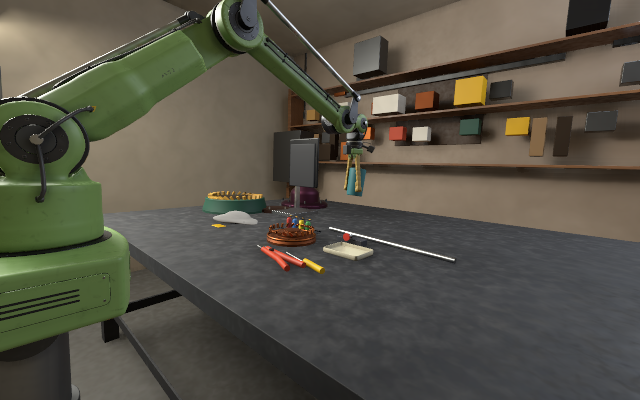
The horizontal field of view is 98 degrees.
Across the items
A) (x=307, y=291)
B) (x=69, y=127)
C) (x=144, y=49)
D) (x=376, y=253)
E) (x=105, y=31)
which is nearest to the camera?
(x=69, y=127)

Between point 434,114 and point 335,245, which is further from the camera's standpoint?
point 434,114

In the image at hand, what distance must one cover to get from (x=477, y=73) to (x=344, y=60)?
170.0cm

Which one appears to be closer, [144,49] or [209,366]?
[144,49]

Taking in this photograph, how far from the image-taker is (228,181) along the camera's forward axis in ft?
12.13

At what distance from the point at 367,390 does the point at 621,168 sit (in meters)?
2.51

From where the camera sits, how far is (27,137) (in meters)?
0.43

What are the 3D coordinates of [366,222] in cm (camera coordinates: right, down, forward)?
(30.6, 14.8, 183.6)

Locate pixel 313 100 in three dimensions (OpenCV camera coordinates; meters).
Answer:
(-0.021, -0.323, 0.904)

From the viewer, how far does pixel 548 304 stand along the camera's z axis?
0.76 metres

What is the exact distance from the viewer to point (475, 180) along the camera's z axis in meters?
2.76

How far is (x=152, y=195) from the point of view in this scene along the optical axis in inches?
119.36

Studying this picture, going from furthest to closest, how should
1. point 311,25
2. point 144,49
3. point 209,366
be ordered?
point 311,25 → point 209,366 → point 144,49

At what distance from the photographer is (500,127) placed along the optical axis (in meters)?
2.59

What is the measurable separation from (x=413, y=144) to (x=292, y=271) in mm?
2617

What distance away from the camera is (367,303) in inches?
28.69

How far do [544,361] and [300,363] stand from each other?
1.509ft

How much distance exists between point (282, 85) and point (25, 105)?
4095 millimetres

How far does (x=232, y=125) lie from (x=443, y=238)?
3071mm

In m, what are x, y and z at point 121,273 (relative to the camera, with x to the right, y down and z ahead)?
(-0.317, 0.117, 0.444)

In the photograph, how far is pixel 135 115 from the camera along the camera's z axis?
0.56 m

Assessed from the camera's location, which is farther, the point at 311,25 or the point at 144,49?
the point at 311,25

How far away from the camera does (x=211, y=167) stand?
11.487 ft
